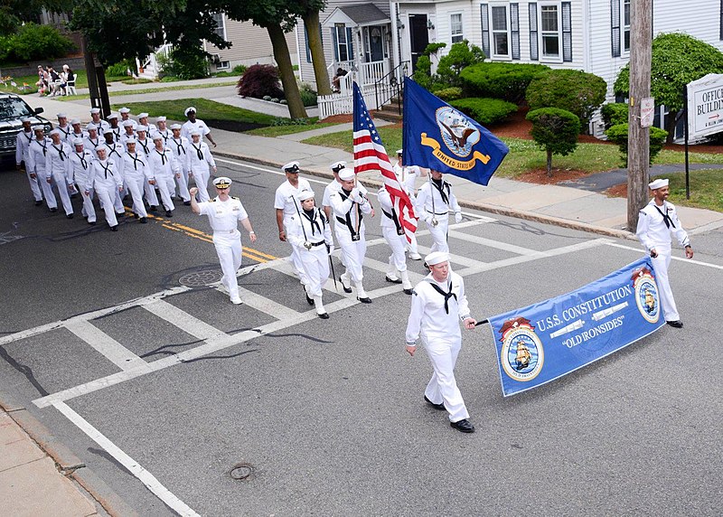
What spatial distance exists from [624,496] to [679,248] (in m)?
8.25

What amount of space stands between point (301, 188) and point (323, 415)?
4.24 meters

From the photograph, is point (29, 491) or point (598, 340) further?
point (598, 340)

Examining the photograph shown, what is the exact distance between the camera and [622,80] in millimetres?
26375

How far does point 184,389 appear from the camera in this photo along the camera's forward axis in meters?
10.4

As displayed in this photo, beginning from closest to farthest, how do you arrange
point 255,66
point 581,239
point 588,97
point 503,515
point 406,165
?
point 503,515 < point 406,165 < point 581,239 < point 588,97 < point 255,66

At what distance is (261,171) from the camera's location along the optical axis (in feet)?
77.3

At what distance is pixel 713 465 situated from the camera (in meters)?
7.89

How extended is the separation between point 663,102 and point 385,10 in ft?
49.5

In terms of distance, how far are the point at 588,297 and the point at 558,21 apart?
757 inches

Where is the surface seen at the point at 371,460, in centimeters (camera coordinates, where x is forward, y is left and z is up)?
(846, -10, -193)

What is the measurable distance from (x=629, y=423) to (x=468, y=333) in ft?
10.3

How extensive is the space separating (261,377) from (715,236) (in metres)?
8.95

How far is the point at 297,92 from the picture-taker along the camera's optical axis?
106 feet

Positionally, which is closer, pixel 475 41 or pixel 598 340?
pixel 598 340

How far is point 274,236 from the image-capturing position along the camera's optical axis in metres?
16.9

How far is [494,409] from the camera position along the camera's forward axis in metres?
9.34

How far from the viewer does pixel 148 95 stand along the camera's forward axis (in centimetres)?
4262

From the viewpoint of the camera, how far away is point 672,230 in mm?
11297

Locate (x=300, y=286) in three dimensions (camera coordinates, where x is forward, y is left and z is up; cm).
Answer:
(1386, 96, -45)

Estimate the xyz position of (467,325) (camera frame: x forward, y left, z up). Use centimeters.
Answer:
(890, -107, -68)

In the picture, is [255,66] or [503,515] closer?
[503,515]

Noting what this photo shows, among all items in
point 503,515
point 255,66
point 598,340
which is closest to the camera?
point 503,515
